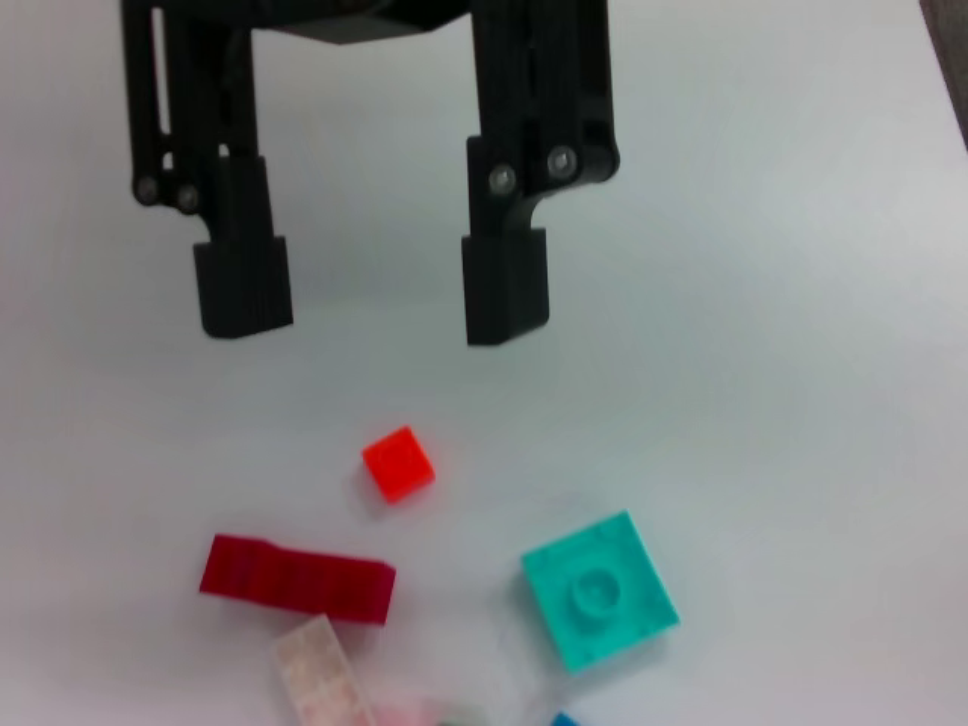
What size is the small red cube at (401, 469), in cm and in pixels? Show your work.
Actual size ≈ 1.7 cm
Endpoints: (383, 438), (414, 492)
Size in pixels = √((414 − 383)² + (492 − 438)²) = 62 px
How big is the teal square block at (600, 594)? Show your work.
Actual size ≈ 3.1 cm
Endpoints: (574, 534), (624, 648)
Size in pixels = √((624 − 574)² + (648 − 534)²) = 124 px
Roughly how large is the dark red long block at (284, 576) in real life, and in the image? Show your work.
Actual size ≈ 4.9 cm
Endpoints: (207, 562), (390, 596)
Size in pixels = √((390 − 207)² + (596 − 562)²) = 186 px
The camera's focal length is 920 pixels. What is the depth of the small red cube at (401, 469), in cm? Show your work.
Depth = focal length × actual size / size in pixels = 920 × 1.7 / 62 = 25.2 cm
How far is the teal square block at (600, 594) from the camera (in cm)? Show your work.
Depth = focal length × actual size / size in pixels = 920 × 3.1 / 124 = 23.0 cm
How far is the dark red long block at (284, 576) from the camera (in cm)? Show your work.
Depth = focal length × actual size / size in pixels = 920 × 4.9 / 186 = 24.2 cm
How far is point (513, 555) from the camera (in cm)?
25.5
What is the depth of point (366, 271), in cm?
28.6
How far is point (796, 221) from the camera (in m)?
0.291
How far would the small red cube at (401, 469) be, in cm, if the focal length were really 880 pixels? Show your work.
Depth = focal length × actual size / size in pixels = 880 × 1.7 / 62 = 24.1 cm
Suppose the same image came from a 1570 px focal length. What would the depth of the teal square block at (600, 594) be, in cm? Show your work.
Depth = focal length × actual size / size in pixels = 1570 × 3.1 / 124 = 39.2 cm
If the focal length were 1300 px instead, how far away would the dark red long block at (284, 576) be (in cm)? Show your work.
Depth = focal length × actual size / size in pixels = 1300 × 4.9 / 186 = 34.2 cm
